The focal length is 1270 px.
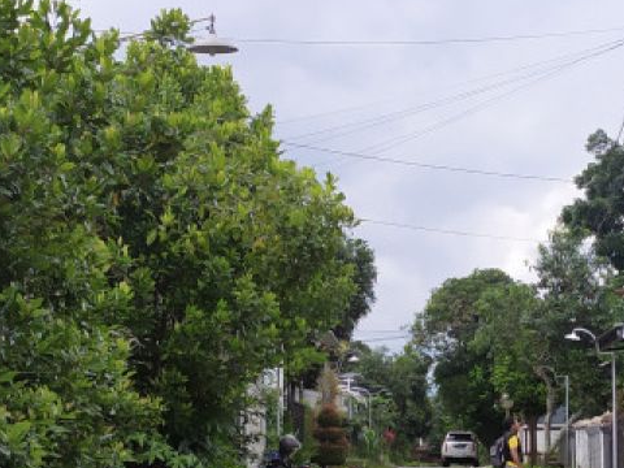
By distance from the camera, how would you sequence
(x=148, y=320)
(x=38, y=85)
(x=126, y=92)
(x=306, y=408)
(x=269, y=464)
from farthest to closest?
1. (x=306, y=408)
2. (x=269, y=464)
3. (x=148, y=320)
4. (x=126, y=92)
5. (x=38, y=85)

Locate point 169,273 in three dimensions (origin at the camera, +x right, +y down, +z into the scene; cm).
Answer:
(-139, 40, 1271)

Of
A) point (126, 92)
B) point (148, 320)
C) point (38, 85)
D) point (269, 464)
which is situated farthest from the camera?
point (269, 464)

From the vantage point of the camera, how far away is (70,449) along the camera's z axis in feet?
26.4

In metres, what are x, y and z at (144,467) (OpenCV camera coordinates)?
(-1.73, 2.43, 13.28)

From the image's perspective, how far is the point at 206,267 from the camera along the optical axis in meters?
12.6

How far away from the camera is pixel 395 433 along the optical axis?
250 ft

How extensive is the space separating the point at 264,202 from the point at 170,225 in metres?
1.33

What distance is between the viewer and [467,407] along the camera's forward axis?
67161 millimetres

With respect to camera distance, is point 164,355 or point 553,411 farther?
point 553,411

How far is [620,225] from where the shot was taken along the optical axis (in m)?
46.3

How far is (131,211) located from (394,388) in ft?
222

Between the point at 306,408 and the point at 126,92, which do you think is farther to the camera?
the point at 306,408

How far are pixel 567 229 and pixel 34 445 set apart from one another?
41.5m

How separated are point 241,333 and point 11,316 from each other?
6.03 metres

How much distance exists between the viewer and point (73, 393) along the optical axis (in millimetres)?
7714

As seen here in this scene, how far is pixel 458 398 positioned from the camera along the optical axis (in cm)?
6755

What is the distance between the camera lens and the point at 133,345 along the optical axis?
42.0ft

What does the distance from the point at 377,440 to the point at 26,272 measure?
188ft

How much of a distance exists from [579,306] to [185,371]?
1315 inches

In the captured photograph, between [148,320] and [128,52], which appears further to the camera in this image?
[148,320]

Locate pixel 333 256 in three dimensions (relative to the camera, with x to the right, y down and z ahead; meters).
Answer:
(0.25, 0.26, 14.32)

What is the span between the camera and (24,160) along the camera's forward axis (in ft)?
21.2
